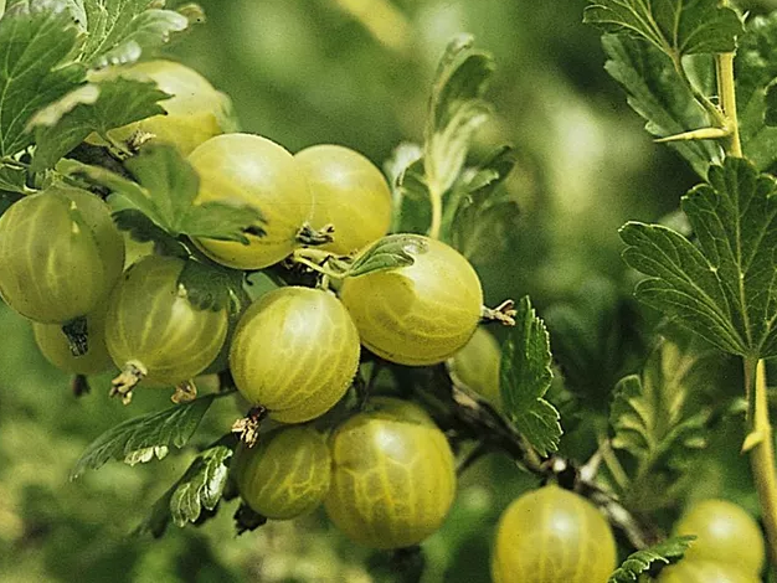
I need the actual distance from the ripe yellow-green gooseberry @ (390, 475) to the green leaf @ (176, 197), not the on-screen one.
approximately 5.4 centimeters
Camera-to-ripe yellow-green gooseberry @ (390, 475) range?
approximately 24.4 centimeters
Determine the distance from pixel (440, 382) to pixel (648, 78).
approximately 5.4 centimeters
